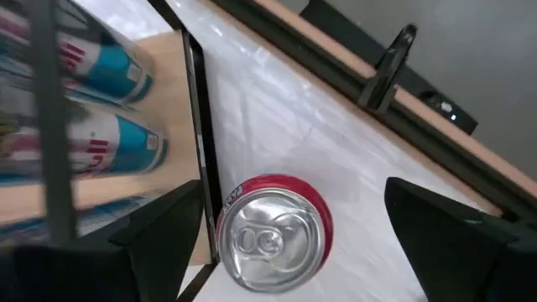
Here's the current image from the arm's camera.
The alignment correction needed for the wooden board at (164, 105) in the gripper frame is 100 millimeters to the left and 10 millimeters up.
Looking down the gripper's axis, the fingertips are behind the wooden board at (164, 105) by 136 millimeters.
